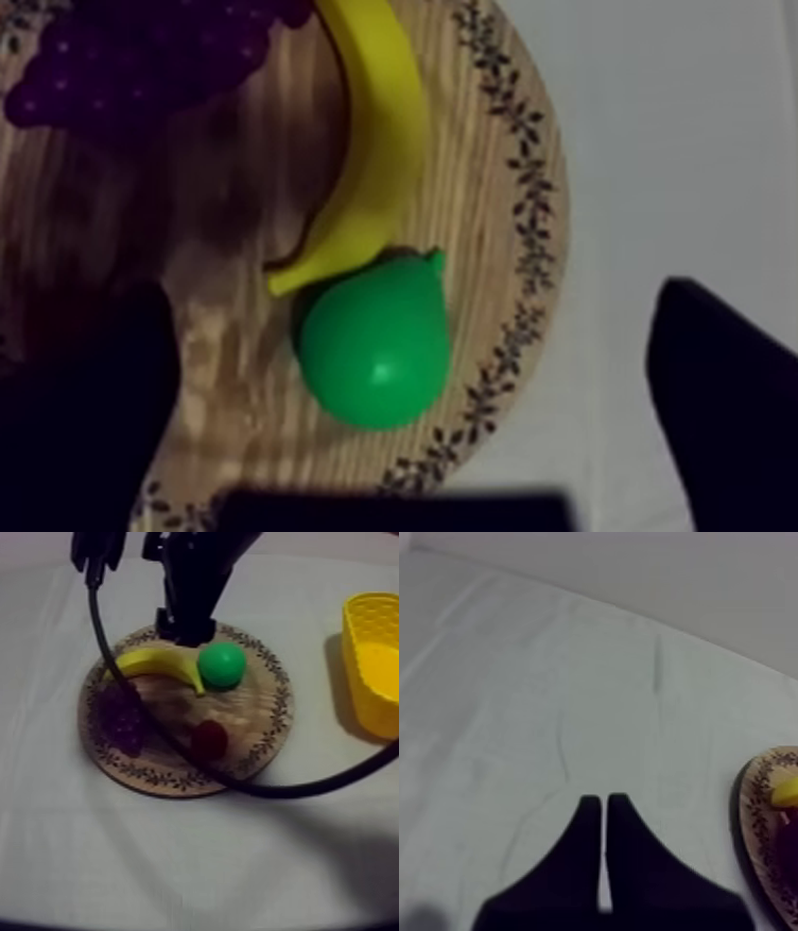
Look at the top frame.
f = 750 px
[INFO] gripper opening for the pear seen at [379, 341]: 6 centimetres
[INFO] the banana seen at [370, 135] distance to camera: 31 centimetres
